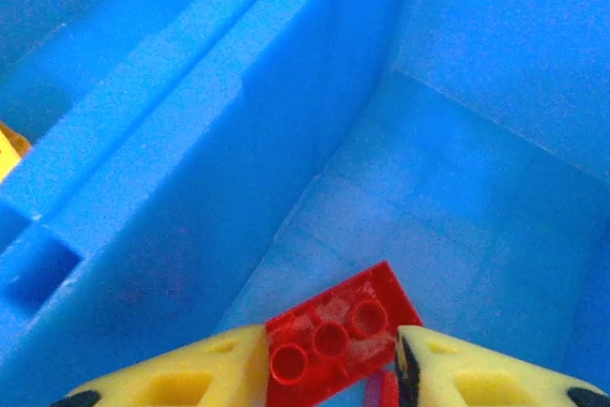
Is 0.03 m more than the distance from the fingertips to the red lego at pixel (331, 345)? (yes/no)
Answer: No
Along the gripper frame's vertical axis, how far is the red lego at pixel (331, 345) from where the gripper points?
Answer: Down: 0.038 m
